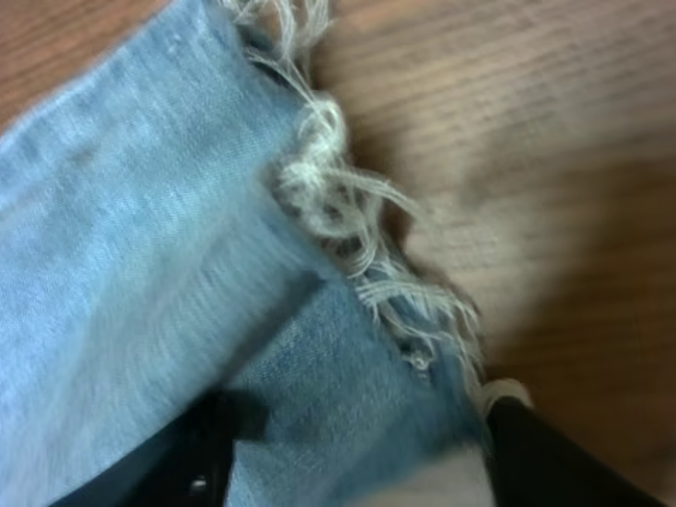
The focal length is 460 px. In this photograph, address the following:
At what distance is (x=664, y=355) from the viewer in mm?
81

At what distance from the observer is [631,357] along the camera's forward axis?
0.084 metres

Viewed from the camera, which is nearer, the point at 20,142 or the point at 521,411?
the point at 521,411

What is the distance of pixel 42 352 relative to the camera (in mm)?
132

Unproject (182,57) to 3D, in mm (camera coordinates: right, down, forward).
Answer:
(-35, -44, 104)

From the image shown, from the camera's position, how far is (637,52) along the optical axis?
0.253 feet

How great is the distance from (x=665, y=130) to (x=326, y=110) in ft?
0.210

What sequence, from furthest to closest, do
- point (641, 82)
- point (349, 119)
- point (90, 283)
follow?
1. point (90, 283)
2. point (349, 119)
3. point (641, 82)

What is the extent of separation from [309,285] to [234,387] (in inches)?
1.18

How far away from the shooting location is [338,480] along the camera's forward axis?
10.2cm

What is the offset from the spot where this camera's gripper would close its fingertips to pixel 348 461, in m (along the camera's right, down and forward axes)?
(-0.002, 0.011, 0.005)

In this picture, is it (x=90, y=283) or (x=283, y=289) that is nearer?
(x=283, y=289)

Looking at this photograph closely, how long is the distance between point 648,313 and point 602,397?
0.062 feet

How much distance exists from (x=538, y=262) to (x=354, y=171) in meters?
0.042

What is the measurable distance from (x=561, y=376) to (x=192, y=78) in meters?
0.101

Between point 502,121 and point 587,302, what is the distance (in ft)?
0.127

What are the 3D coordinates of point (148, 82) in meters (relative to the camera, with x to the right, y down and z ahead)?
(-0.044, -0.040, 0.108)

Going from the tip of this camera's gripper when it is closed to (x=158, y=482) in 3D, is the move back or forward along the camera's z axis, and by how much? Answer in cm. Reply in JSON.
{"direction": "back", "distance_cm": 3.2}

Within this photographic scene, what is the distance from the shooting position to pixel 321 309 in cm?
9.6

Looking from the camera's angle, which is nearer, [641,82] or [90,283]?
[641,82]

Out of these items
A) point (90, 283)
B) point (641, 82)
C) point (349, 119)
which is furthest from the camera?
point (90, 283)

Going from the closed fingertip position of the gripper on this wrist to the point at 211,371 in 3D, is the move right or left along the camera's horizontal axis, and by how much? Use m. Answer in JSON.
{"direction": "left", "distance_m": 0.032}

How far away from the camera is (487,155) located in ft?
0.294

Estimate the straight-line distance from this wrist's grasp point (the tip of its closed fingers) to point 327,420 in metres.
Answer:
0.008

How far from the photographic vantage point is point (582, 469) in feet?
0.198

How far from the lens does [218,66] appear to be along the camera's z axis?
10.0cm

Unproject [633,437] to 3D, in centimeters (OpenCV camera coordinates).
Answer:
(5.7, 3.5, 8.5)
